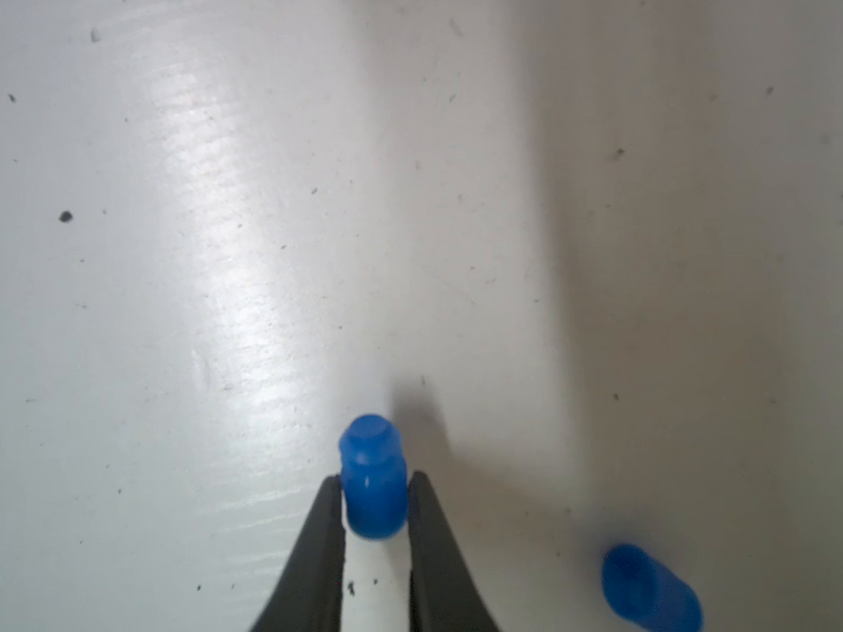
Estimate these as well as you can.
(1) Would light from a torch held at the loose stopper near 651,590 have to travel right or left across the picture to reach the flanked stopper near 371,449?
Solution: Left
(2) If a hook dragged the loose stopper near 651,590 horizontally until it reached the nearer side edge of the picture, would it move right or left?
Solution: Right
